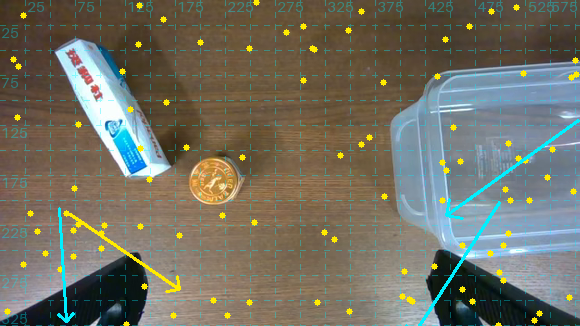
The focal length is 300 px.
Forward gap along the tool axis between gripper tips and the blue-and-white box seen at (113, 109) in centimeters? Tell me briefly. 16.5 centimeters along the approach axis.
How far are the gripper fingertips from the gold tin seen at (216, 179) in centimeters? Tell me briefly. Estimated at 15.6 centimeters.
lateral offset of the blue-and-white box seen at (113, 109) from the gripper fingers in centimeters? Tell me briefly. From here, 14.6 centimeters to the left.
